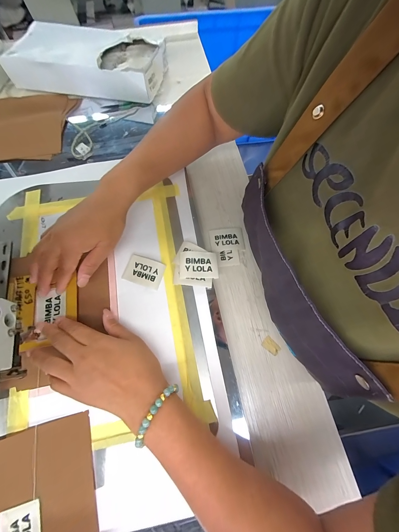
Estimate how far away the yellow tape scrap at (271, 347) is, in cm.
30.3
